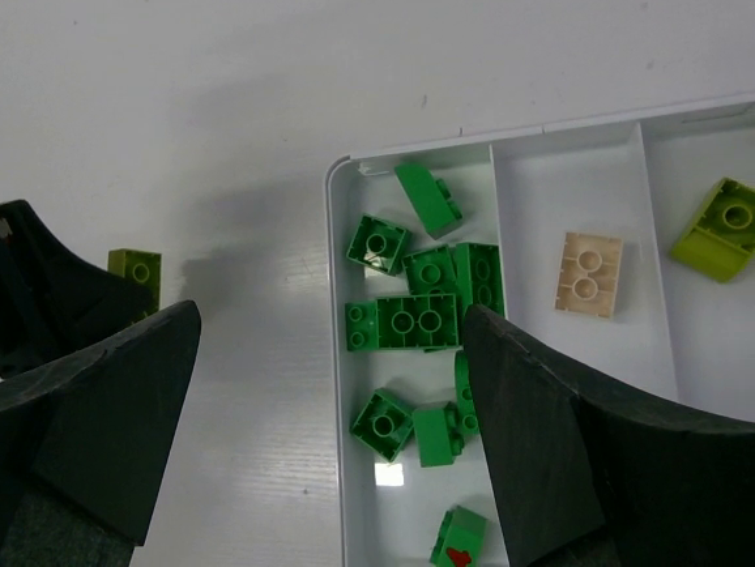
If the gripper moved sideways into the pale peach lego at (588, 269), which side of the gripper, right or left, would lead into the contact, as the camera sees it? Return JSON.

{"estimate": "right"}

If a gripper meant to grasp the leftmost of the pale peach lego at (588, 269) or the yellow-green lego at (729, 227) in the image slipped onto the other one, which did it end up grasping? Return JSON.

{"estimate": "the yellow-green lego"}

In a list sorted by decreasing x-coordinate, would an object exactly at the image centre come before or after the yellow-green lego at (729, 227)? Return JSON.

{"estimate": "after"}

